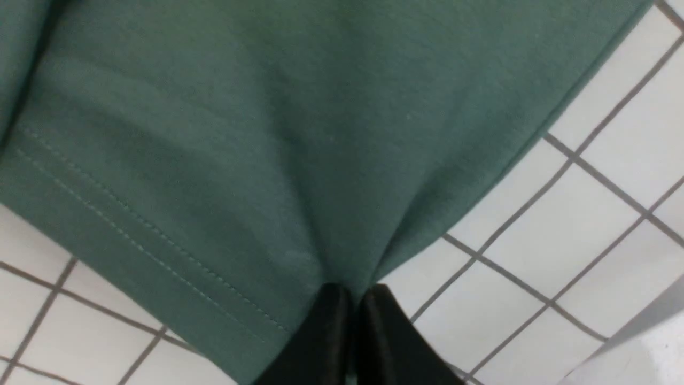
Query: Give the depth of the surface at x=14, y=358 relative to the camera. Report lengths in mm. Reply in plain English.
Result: Relative to the camera, the surface at x=14, y=358 sits at a depth of 185 millimetres.
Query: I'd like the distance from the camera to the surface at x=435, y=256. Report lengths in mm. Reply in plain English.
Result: The photo places the surface at x=435, y=256 at a depth of 182 millimetres.
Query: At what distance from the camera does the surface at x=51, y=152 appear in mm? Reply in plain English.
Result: The surface at x=51, y=152 lies at roughly 148 millimetres from the camera.
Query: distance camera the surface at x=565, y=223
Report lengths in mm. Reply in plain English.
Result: The surface at x=565, y=223 sits 178 millimetres from the camera.
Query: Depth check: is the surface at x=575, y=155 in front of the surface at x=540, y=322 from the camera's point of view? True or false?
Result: True.
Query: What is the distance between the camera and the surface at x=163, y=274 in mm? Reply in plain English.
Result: The surface at x=163, y=274 lies at roughly 164 millimetres from the camera.
